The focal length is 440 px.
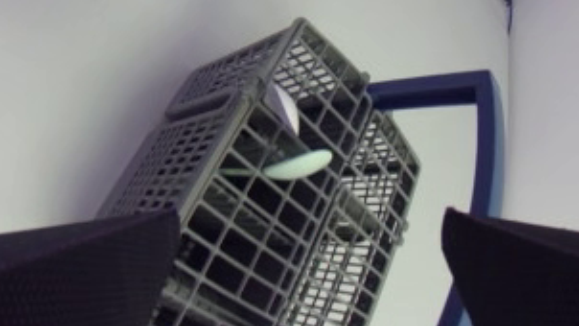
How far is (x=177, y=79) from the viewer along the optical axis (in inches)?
12.43

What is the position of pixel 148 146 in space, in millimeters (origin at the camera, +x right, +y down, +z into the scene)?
(-93, -9, 277)

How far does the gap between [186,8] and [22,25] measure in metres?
0.133

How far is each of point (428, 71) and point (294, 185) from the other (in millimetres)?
415

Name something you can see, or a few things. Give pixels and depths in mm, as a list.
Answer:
- pale spoon (298, 162): 212 mm
- blue handle (486, 160): 176 mm

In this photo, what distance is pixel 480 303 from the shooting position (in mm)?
86

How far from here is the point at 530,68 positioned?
798 millimetres

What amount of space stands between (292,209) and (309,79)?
78 millimetres

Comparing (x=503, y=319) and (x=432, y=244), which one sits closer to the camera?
(x=503, y=319)

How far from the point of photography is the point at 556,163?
69.2cm

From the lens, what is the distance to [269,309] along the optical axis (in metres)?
0.208

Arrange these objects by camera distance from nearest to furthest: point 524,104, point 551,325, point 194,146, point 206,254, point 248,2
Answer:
1. point 551,325
2. point 206,254
3. point 194,146
4. point 248,2
5. point 524,104

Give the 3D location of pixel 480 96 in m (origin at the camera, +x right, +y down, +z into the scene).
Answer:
(0.094, -0.031, 0.199)

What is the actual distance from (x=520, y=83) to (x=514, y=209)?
273 millimetres

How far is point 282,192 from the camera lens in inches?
8.71

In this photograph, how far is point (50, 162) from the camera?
24.8 centimetres

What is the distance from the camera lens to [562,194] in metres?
0.664

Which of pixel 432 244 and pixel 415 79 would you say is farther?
pixel 432 244
